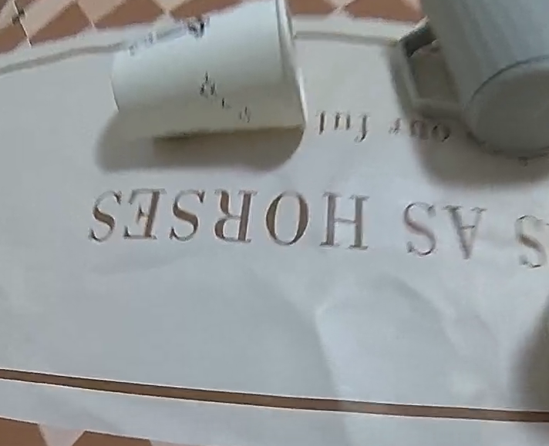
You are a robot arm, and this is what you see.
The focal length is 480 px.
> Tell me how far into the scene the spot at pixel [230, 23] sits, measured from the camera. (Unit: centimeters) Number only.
21
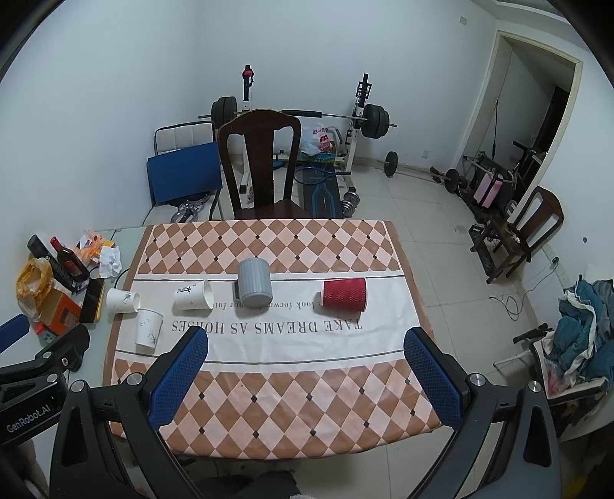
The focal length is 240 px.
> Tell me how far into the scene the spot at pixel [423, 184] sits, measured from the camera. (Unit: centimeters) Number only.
243
